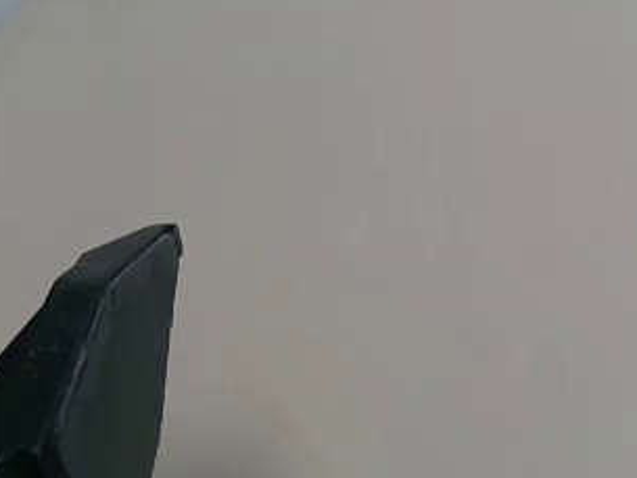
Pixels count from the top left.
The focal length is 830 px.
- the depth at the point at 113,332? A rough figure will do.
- It's roughly 0.10 meters from the lens.
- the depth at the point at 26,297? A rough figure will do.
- It's roughly 0.28 meters from the lens.
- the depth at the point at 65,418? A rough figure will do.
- It's roughly 0.08 meters from the lens.
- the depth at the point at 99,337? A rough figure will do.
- It's roughly 0.09 meters from the lens.
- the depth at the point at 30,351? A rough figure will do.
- It's roughly 0.09 meters from the lens.
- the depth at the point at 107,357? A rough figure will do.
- It's roughly 0.10 meters from the lens.
